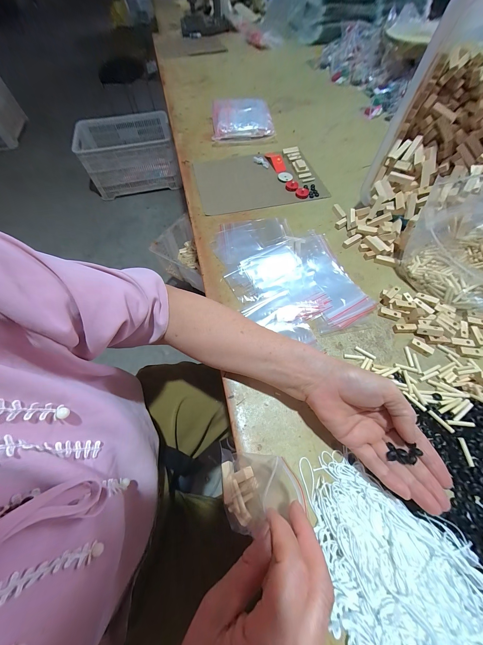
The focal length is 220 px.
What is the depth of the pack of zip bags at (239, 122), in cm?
70.8
